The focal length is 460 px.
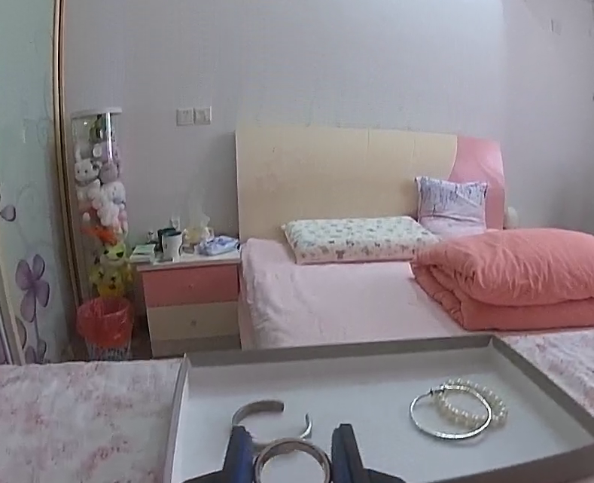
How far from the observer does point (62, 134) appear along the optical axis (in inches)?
81.81

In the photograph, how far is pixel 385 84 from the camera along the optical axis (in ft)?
7.697

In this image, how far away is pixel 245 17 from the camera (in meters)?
2.160

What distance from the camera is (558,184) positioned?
264.1cm

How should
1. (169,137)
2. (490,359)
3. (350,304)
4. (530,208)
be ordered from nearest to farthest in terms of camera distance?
(490,359), (350,304), (169,137), (530,208)

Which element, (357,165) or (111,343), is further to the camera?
(357,165)

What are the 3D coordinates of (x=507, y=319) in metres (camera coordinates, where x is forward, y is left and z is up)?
(1.264, -0.626, -0.210)

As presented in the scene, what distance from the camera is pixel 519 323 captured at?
1262 mm

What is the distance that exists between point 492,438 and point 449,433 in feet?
0.123

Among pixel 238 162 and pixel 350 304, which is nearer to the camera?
pixel 350 304

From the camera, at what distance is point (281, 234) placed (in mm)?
2315

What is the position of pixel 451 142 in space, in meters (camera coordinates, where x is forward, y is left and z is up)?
(2.407, -0.833, 0.562)

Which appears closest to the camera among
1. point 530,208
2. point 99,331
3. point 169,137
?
point 99,331

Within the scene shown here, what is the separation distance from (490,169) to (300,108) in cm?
110.2

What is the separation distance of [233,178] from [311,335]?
1247 mm

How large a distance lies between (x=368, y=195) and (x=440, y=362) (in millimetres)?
1964

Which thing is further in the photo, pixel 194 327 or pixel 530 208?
pixel 530 208

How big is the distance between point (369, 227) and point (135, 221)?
1158mm

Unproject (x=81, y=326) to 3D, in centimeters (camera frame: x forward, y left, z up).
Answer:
(188.1, 96.0, -34.9)

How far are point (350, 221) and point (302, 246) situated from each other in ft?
1.358

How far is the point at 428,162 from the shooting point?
2393mm

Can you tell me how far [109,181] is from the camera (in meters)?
2.020

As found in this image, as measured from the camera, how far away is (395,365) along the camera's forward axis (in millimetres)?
442
